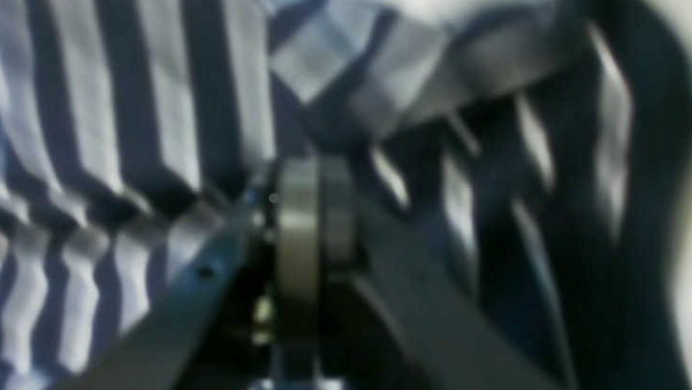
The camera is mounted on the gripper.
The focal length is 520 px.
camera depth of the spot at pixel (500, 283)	15.9 centimeters
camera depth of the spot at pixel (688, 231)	15.9 centimeters
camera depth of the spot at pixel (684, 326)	15.2 centimeters
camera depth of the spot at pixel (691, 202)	16.2 centimeters
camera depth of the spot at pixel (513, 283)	15.9 centimeters
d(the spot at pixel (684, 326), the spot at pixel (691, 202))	3.7 centimeters
